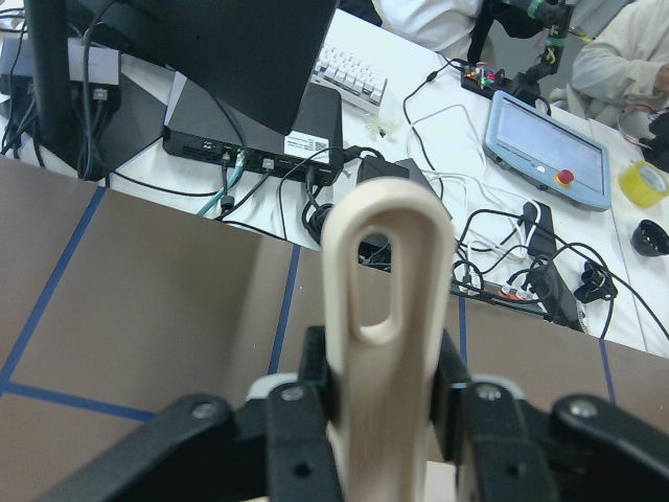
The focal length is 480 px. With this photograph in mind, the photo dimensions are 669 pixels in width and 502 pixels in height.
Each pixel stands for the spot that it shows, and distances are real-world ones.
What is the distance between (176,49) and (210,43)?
59mm

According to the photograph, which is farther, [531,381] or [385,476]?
[531,381]

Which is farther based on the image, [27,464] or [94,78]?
[94,78]

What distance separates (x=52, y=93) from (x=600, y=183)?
42.05 inches

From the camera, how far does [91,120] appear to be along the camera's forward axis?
2.248 feet

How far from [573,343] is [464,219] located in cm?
28.5

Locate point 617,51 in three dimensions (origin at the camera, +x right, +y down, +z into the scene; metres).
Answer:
(0.768, -0.547, 1.329)

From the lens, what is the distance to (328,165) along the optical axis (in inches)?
31.33

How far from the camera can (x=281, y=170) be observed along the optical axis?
0.79 metres

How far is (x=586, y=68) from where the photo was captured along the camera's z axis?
1.37 meters

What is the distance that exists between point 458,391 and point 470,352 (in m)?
0.56

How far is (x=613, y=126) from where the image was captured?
138.6 cm

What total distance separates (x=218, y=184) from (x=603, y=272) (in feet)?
2.31

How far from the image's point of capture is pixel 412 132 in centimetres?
99.0

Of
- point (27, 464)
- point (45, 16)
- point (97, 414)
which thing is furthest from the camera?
point (45, 16)

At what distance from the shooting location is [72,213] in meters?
0.55

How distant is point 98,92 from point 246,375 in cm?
48.1

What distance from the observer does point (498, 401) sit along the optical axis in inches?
4.21

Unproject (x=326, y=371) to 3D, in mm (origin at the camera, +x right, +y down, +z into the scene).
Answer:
(-3, 33, 130)

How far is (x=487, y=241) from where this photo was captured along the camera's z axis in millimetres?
888

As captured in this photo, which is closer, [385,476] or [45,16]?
[385,476]

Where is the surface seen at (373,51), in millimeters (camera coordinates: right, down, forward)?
(79, -453, 1104)

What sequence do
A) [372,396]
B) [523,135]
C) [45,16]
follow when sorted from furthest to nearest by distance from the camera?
[523,135] → [45,16] → [372,396]
